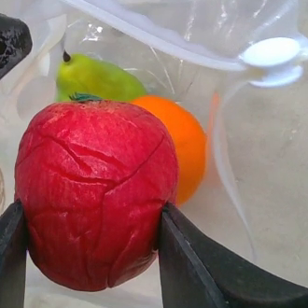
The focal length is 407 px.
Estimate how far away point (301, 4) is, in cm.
29.7
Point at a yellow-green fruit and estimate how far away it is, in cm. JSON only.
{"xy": [94, 78], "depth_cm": 27.0}
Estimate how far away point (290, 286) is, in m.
0.079
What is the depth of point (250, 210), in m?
0.293
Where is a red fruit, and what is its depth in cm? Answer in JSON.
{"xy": [94, 188], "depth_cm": 12.3}
